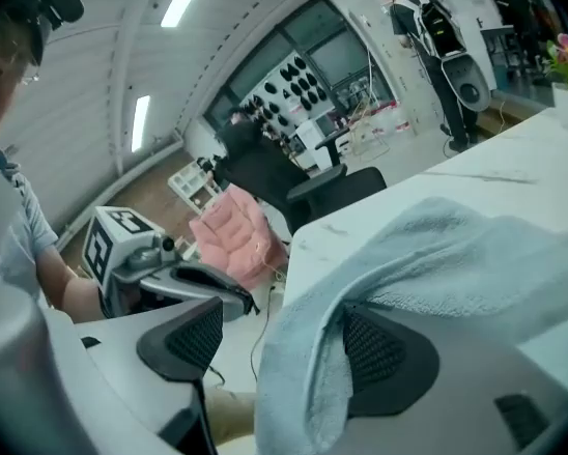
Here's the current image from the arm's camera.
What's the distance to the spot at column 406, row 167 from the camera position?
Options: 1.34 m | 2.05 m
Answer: 1.34 m
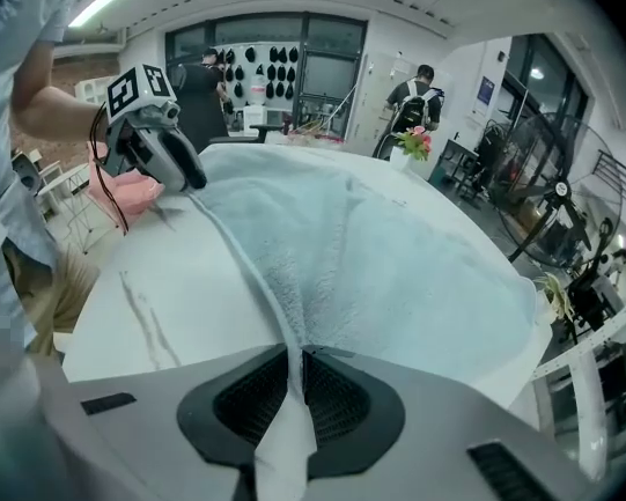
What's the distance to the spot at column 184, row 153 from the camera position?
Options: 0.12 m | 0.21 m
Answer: 0.21 m
